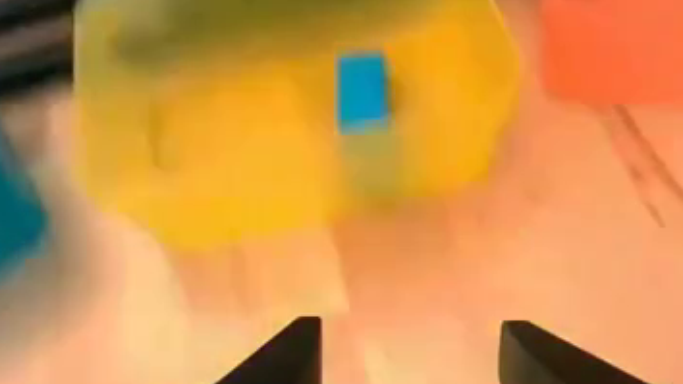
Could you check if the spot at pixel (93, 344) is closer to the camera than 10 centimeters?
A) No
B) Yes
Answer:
A)
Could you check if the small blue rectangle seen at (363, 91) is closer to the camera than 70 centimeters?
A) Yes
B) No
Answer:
A)
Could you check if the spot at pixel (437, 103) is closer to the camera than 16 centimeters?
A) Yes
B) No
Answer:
B)
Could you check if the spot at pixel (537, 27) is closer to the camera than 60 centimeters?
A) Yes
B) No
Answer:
A)
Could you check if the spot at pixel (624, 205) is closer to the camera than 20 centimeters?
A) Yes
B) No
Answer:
B)
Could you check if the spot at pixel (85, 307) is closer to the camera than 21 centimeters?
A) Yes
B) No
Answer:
B)
